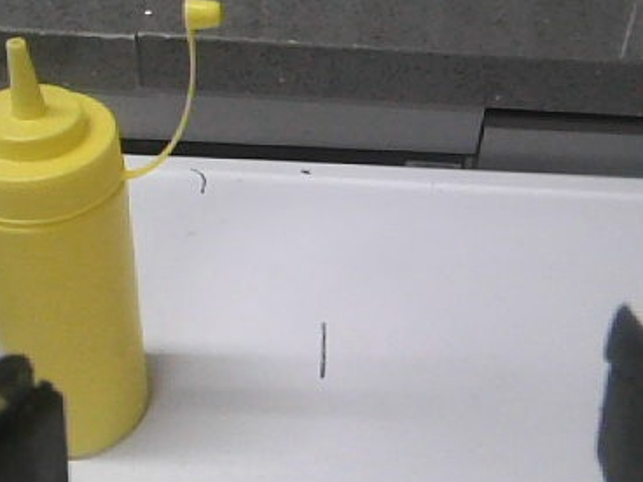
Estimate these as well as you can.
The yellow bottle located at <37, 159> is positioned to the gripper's left.
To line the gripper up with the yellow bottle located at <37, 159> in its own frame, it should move 10.1 centimeters to the left and 3.1 centimeters down.
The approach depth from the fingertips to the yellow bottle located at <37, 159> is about 18.9 centimeters.
